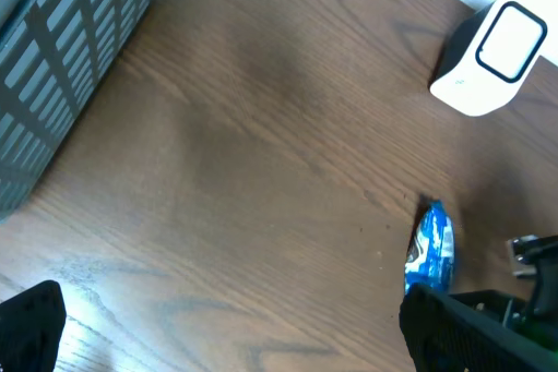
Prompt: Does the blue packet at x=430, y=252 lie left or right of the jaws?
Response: right

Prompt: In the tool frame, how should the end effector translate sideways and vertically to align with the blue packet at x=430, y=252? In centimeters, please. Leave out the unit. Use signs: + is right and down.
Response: [24.7, 20.4]

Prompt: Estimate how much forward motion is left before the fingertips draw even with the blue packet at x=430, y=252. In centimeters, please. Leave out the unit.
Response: 28.0

